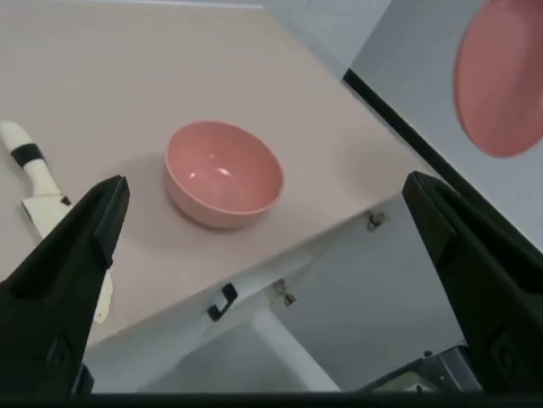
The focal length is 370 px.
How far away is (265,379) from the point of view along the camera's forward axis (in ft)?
3.786

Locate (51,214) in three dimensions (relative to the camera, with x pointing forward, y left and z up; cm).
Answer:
(37.0, 22.9, -1.1)

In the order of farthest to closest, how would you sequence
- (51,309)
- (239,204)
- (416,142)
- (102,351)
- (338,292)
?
1. (416,142)
2. (338,292)
3. (239,204)
4. (102,351)
5. (51,309)

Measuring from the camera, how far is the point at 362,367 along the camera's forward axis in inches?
40.96

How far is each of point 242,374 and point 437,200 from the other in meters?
1.150

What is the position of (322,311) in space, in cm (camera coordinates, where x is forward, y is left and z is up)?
(105.0, -13.9, -29.9)

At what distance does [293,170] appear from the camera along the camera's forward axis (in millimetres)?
586

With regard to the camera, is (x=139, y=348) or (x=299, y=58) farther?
(x=299, y=58)

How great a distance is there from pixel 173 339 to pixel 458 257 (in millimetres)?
553

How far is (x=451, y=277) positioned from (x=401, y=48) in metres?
2.278

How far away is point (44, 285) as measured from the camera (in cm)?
8.2

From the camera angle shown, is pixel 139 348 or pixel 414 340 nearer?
pixel 139 348

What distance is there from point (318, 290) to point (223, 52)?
25.49 inches

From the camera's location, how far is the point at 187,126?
0.454 meters

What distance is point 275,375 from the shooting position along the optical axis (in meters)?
1.173

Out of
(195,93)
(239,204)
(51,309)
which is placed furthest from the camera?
(195,93)

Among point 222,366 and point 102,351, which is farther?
point 222,366

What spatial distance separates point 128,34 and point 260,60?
0.261 meters

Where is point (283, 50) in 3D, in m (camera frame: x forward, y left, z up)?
(0.839, -0.023, 0.339)

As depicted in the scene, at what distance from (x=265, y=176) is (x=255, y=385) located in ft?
2.859

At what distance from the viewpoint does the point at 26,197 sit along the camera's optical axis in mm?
380

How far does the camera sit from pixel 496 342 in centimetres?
8.7

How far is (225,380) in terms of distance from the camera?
1096 millimetres
